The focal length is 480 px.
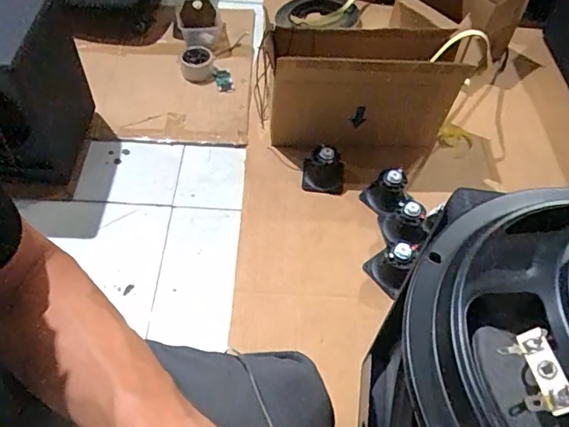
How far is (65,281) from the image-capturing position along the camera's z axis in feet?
1.170

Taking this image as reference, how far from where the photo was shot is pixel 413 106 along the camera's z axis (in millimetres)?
1032

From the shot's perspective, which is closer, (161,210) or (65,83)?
(161,210)

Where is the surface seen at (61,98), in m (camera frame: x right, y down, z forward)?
(-0.517, -0.267, 1.123)

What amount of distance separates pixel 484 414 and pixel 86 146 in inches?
41.20

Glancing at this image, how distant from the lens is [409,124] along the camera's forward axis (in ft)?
3.555

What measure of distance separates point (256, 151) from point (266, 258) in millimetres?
273

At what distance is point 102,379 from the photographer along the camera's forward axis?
11.73 inches

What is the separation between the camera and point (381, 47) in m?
0.997

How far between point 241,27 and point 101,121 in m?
0.492

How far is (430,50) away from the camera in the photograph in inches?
38.41

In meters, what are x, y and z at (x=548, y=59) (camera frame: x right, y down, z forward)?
(0.687, -0.400, 1.260)

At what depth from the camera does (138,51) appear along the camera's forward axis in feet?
4.194

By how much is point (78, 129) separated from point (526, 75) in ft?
3.790

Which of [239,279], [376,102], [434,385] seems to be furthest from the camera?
[376,102]

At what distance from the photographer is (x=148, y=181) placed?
1.044 m

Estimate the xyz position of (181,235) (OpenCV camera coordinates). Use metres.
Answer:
(-0.205, 0.044, 0.968)

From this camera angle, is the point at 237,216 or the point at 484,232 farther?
the point at 237,216

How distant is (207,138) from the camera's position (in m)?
1.112

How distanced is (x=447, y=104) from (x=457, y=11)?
0.418 metres

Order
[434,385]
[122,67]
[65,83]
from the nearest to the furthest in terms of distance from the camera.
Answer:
[434,385] → [65,83] → [122,67]

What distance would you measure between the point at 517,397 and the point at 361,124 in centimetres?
95.1
